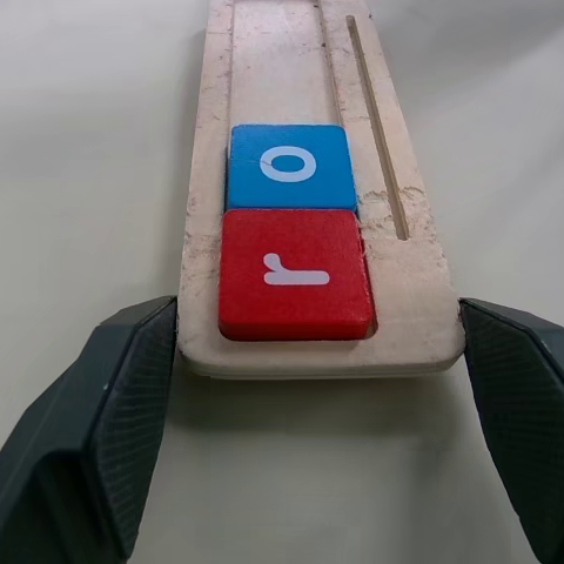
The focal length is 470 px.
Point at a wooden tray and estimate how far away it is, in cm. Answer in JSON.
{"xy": [287, 61], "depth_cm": 15.8}
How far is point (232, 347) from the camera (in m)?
0.092
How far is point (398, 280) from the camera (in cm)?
10.4
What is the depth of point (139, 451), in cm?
7.3
